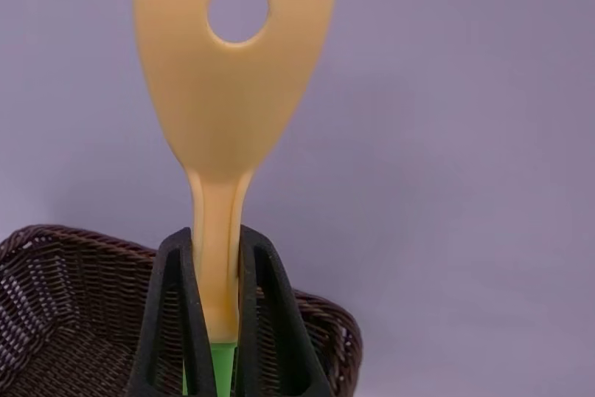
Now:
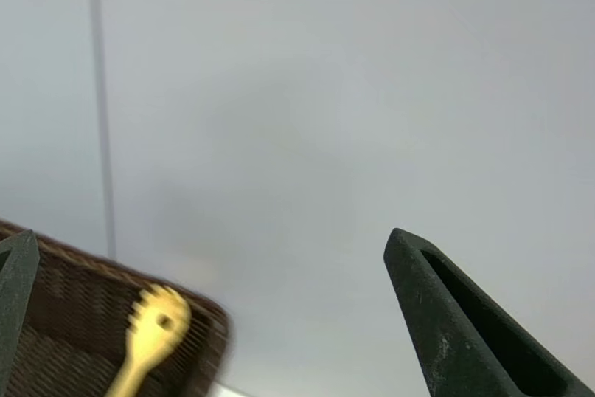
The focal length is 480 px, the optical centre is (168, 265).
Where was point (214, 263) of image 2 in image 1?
[330, 255]
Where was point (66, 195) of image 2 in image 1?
[154, 193]
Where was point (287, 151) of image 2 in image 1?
[427, 100]
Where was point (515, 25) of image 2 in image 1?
out of view
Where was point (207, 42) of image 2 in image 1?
out of view
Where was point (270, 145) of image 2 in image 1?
[403, 95]
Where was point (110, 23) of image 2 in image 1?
out of view
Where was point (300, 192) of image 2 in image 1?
[445, 152]
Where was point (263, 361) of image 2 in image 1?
[396, 371]
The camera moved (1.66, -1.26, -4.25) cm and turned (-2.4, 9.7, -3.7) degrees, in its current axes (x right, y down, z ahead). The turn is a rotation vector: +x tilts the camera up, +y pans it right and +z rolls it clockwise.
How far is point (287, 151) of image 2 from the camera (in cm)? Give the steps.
Same point in image 1: (427, 100)
Lens distortion: small
Without the rotation = (427, 100) rotated by (2.4, -9.7, 3.7) degrees = (343, 104)
Parallax in x = 343 - 287 = 56 px
Pixels from centre = 343 - 168 = 175 px
Depth = (focal length × move right - pixels from centre × move ahead) / parallax = (480 × 1.66 - 175 × (-4.25)) / 56 = (796.8 - (-743.75)) / 56 = 1540.55 / 56 = 27.5 cm
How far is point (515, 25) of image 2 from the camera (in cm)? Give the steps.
Same point in image 1: out of view, so can't triangulate
Depth ≈ 18.9 cm
